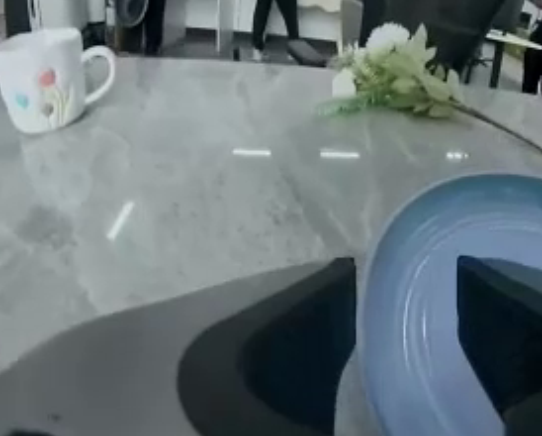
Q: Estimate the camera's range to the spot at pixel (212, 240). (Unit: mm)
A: 224 millimeters.
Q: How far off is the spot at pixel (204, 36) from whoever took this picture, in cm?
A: 328.6 centimeters.
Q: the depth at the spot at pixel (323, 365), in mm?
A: 93 millimeters.
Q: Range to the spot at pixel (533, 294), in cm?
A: 5.7 centimeters.
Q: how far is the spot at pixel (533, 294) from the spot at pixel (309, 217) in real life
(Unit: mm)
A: 181 millimeters.
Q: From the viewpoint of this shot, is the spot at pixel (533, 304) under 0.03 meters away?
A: Nope.
